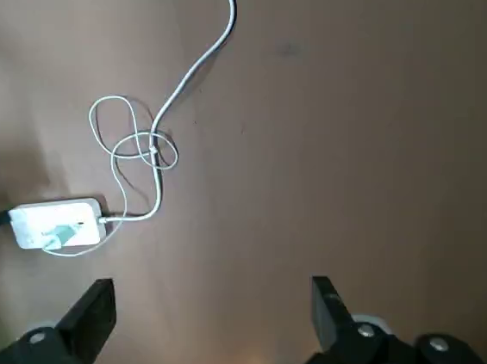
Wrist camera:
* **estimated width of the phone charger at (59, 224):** 9.2 cm
